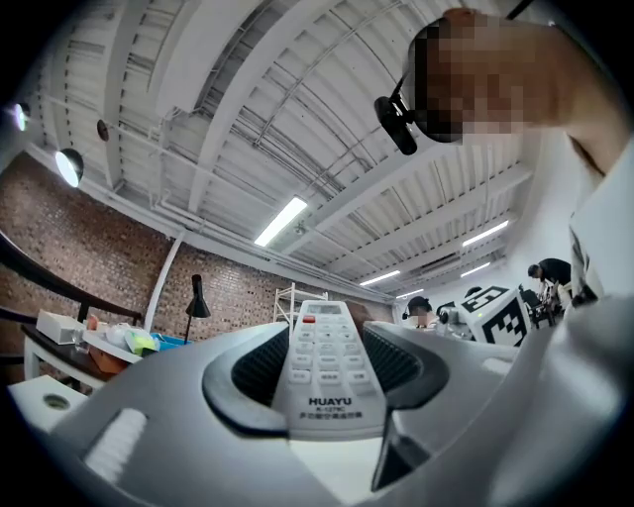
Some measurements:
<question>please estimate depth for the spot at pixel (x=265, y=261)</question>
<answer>329.6 cm</answer>
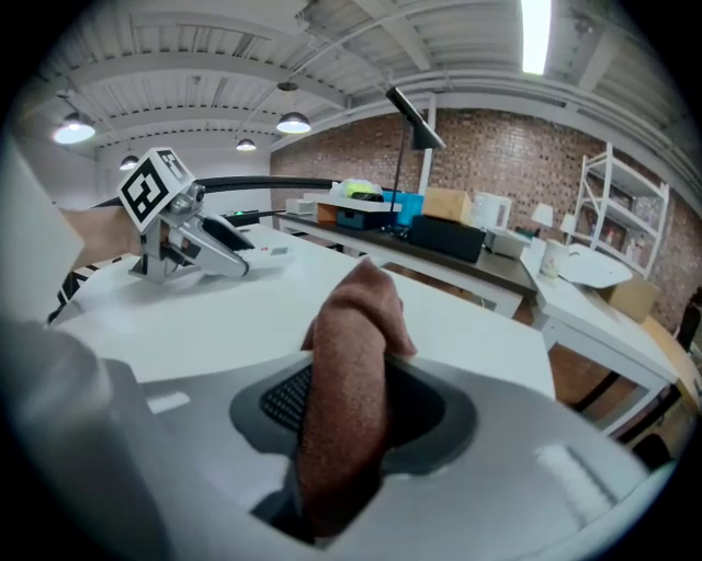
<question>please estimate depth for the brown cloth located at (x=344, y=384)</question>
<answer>7.3 cm</answer>
